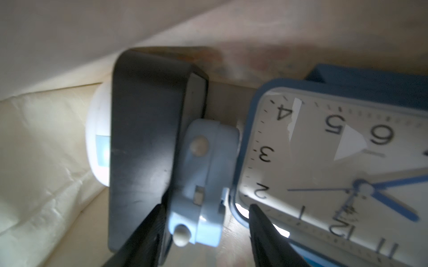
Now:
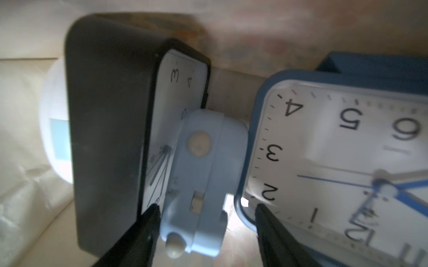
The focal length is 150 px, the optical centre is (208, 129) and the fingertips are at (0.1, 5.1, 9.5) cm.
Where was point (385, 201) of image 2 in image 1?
[363, 199]
